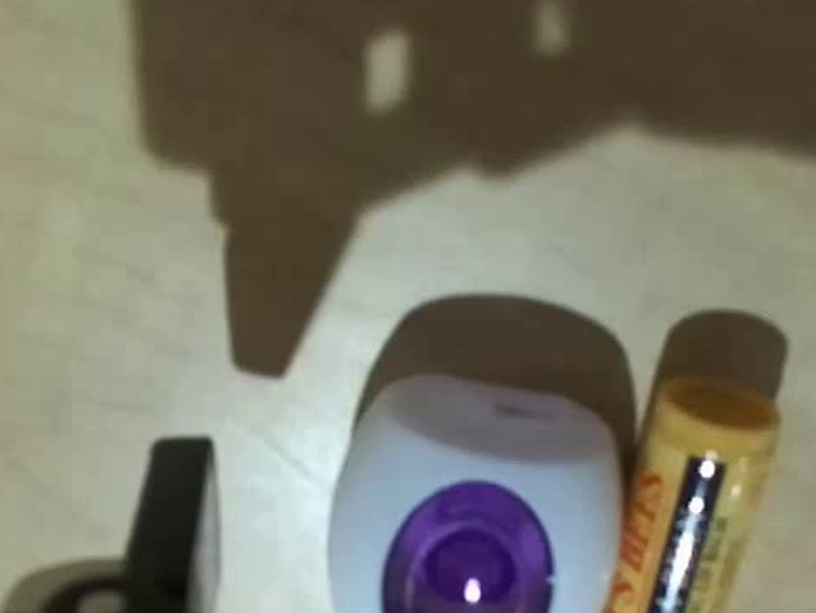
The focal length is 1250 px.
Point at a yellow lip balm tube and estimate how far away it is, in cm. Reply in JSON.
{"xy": [685, 548], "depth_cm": 16.0}
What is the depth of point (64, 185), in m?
0.171
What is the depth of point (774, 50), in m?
0.149
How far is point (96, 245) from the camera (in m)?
0.174
